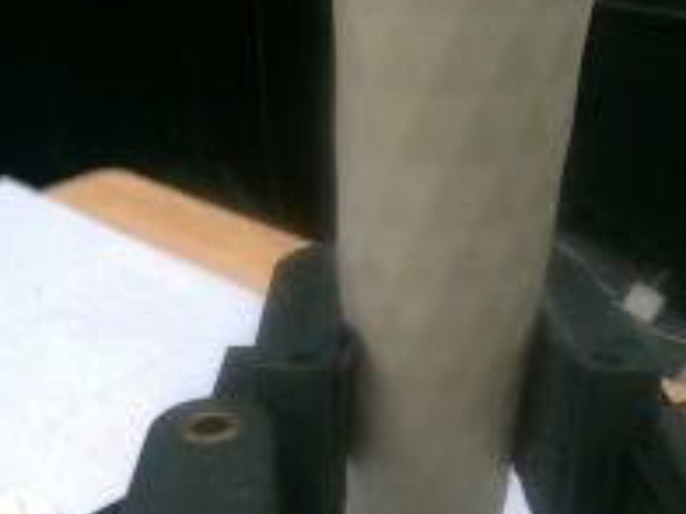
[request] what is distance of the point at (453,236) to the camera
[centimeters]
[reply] 7.4
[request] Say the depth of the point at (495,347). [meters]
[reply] 0.082
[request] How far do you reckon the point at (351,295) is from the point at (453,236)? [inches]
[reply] 0.6
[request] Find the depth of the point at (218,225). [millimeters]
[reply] 590
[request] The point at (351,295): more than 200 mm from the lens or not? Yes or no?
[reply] No.
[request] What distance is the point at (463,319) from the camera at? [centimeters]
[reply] 7.9
